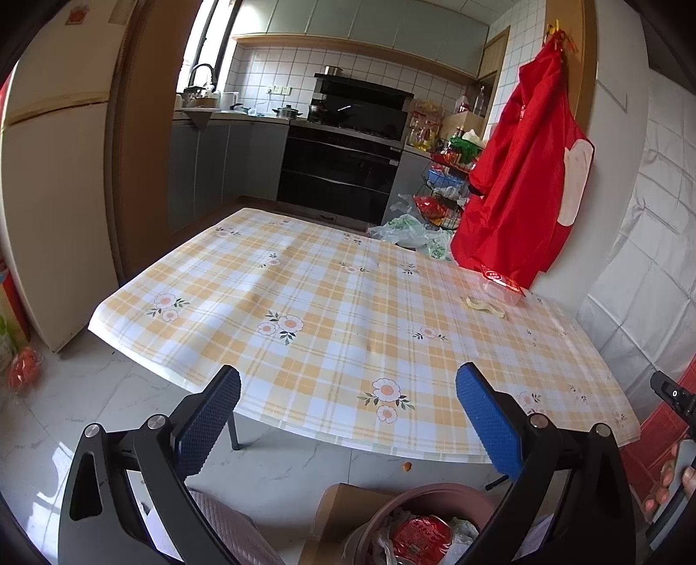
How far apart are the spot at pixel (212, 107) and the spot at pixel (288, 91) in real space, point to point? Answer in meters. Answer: It comes to 0.83m.
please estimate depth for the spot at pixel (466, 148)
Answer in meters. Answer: Estimated at 1.24m.
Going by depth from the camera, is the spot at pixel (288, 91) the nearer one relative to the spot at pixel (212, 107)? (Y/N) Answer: N
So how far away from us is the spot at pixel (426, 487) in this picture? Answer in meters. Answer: About 0.31m.
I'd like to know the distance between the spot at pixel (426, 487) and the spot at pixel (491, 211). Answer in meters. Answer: Somewhere around 0.71m.
